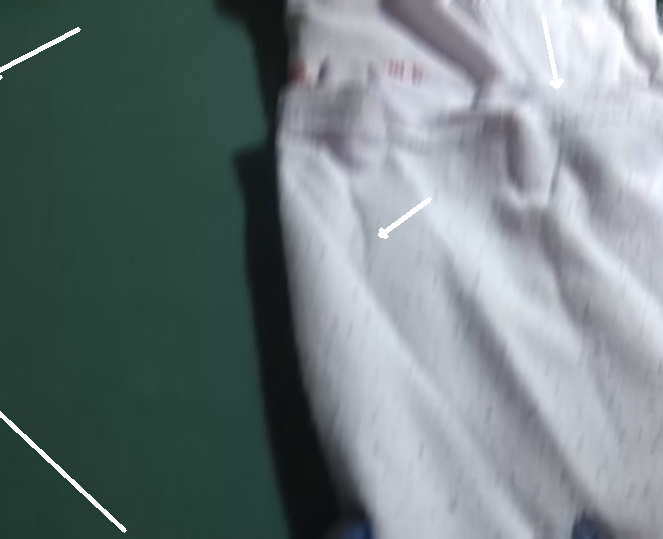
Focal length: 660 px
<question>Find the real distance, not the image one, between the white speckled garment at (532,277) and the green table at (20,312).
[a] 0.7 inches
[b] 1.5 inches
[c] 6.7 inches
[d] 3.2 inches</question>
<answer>[c] 6.7 inches</answer>
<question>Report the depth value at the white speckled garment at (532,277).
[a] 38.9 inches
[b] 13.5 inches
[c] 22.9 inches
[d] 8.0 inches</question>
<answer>[d] 8.0 inches</answer>
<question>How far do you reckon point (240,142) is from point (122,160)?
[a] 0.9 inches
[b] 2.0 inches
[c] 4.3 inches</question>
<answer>[b] 2.0 inches</answer>
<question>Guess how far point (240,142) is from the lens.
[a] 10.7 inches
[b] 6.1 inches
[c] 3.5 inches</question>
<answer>[a] 10.7 inches</answer>
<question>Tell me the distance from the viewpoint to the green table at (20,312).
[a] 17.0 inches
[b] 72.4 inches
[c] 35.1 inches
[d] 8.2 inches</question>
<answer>[d] 8.2 inches</answer>
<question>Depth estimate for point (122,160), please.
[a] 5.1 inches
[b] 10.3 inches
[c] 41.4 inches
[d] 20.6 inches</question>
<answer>[b] 10.3 inches</answer>
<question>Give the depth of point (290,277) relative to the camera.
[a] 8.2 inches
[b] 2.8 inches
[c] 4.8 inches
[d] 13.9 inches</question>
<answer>[a] 8.2 inches</answer>
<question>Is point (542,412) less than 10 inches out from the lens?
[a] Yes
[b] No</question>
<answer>[a] Yes</answer>
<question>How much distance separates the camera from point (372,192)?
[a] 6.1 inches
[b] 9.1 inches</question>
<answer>[b] 9.1 inches</answer>
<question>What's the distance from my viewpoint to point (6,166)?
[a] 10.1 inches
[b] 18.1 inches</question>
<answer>[a] 10.1 inches</answer>
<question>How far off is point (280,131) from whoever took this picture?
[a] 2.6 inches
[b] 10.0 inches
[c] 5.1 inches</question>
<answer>[b] 10.0 inches</answer>
